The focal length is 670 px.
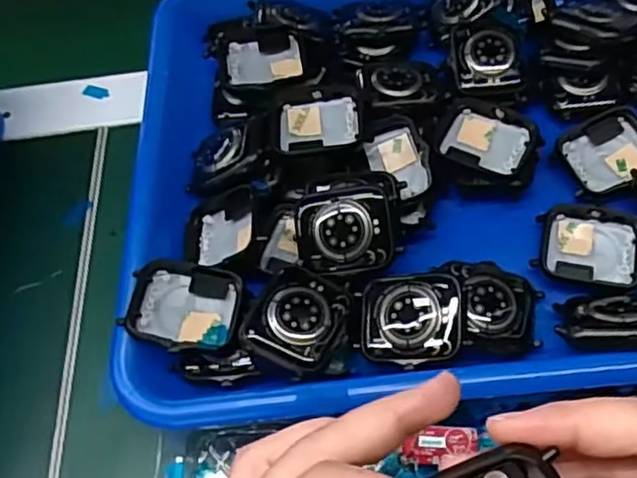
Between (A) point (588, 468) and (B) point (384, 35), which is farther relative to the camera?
(B) point (384, 35)

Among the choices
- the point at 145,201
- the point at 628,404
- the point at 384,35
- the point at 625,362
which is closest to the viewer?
the point at 628,404

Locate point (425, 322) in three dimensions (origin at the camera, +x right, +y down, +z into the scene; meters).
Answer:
(0.041, 0.032, 0.252)

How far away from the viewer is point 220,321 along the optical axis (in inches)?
10.89

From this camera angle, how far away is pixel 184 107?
1.129 ft

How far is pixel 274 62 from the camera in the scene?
33.8 centimetres

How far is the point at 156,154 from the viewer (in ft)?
1.05

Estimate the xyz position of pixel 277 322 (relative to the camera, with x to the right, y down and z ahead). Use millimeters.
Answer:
(-15, 32, 257)

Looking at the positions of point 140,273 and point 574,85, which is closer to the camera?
point 140,273

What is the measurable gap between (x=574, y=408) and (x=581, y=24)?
8.48 inches

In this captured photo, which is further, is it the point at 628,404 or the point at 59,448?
the point at 59,448

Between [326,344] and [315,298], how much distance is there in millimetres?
19

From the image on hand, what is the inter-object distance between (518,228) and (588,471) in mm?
133

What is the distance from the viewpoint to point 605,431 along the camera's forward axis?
0.535 ft

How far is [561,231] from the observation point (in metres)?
0.29

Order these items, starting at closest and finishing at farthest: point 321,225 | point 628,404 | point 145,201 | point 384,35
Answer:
point 628,404 → point 321,225 → point 145,201 → point 384,35

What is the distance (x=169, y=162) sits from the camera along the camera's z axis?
1.066ft

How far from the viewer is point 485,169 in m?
0.29

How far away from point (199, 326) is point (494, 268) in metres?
0.12

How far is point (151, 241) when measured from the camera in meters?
0.30

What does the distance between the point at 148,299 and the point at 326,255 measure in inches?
2.90

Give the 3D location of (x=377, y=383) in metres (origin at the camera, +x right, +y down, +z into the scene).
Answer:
(0.022, 0.054, 0.246)
